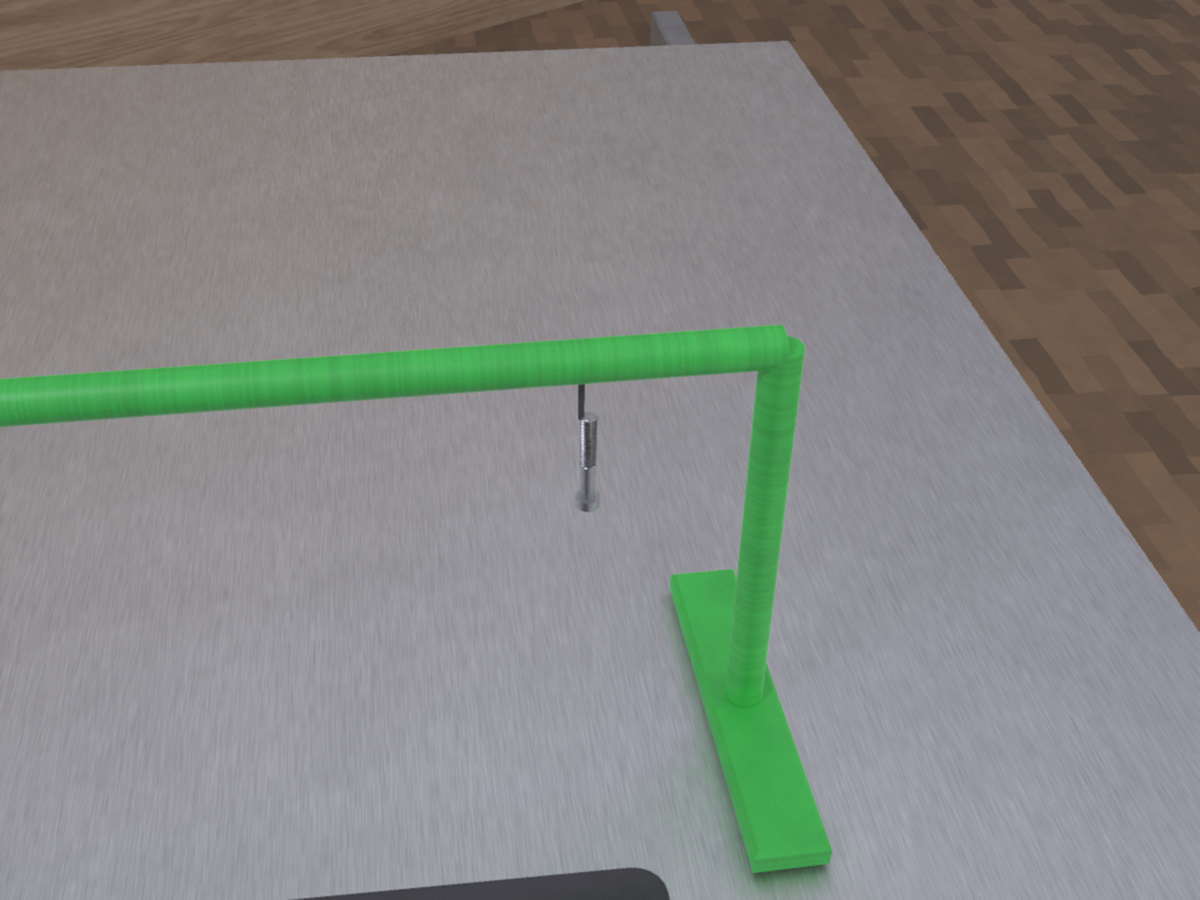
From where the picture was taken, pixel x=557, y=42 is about 145.9 inches away.
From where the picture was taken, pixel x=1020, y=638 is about 25.1 inches away.
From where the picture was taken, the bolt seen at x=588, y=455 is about 19.6 inches away.
